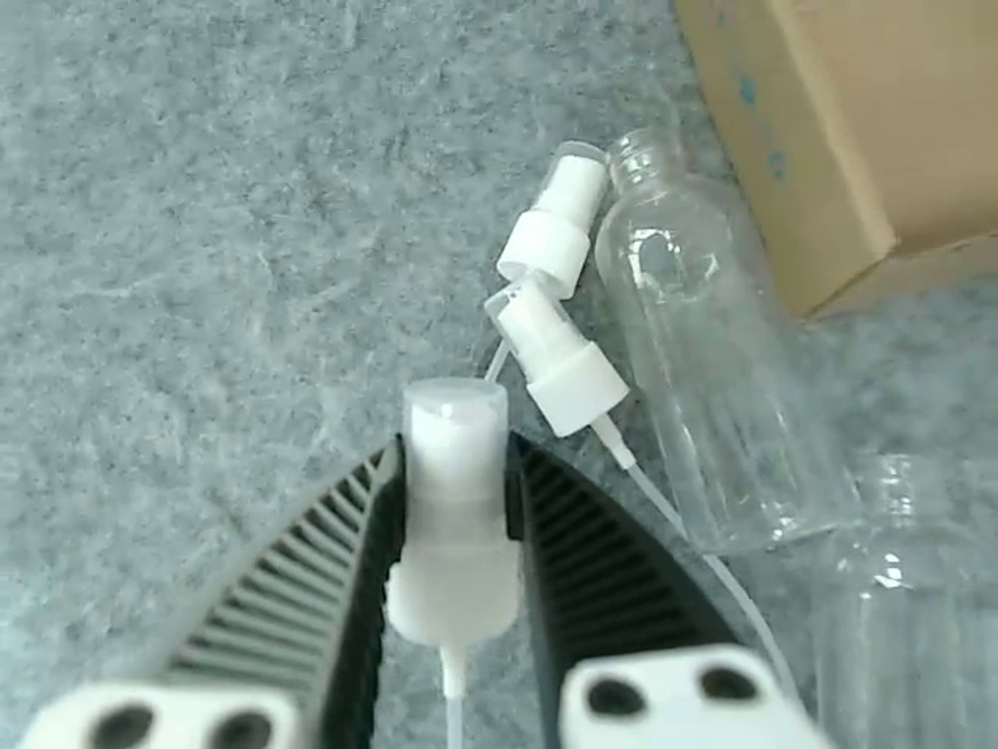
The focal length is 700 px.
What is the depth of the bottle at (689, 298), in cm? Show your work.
Physical span ≈ 13.3 cm
Opposite edges: (627, 134), (782, 541)
Span in pixels = √((782 − 627)² + (541 − 134)²) = 436 px
Distance = focal length × physical span / span in pixels = 700 × 13.3 / 436 = 21.4 cm
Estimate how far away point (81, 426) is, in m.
0.209
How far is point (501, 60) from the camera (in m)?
0.239
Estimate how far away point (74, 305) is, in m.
0.221
